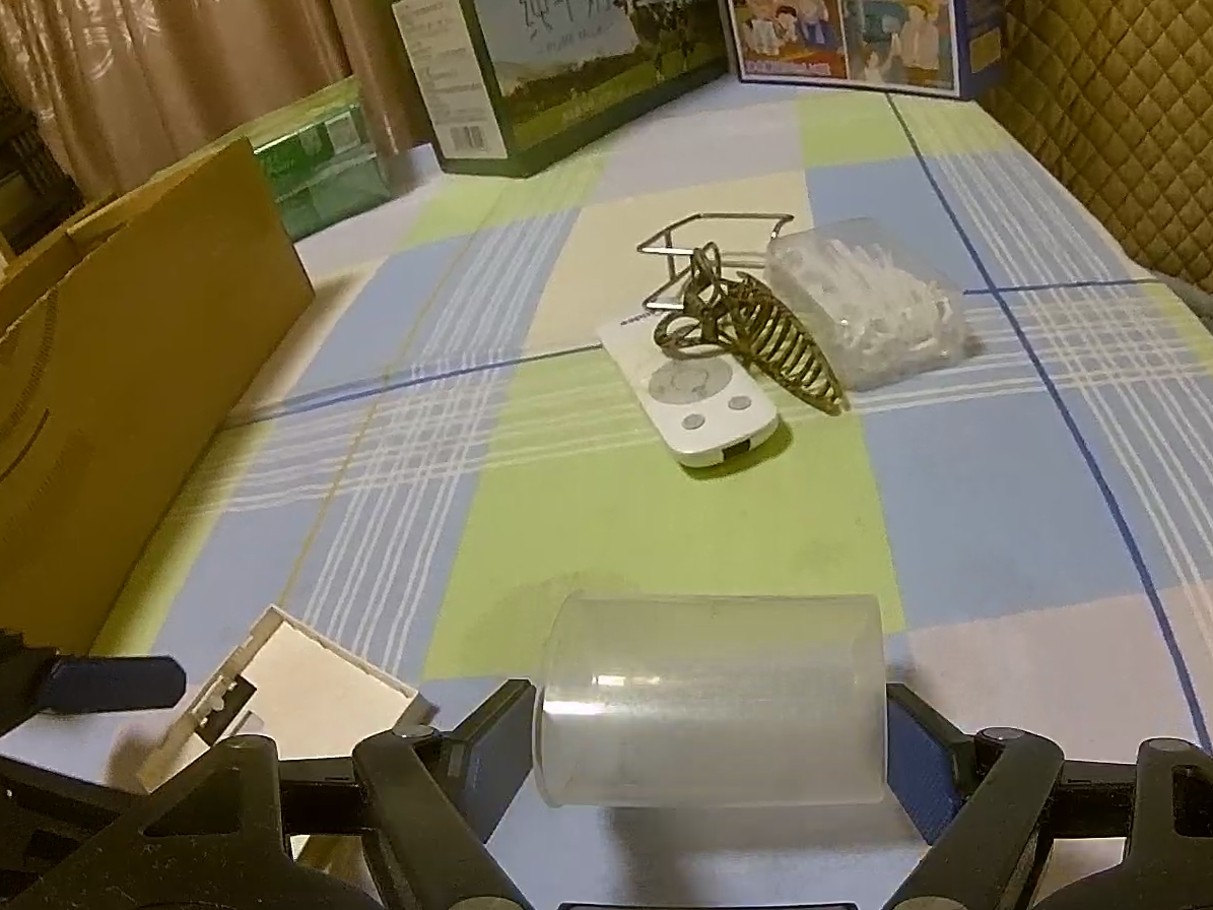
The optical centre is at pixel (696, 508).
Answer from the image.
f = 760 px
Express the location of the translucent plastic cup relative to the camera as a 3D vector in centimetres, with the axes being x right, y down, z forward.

(-0.7, 3.2, 13.2)

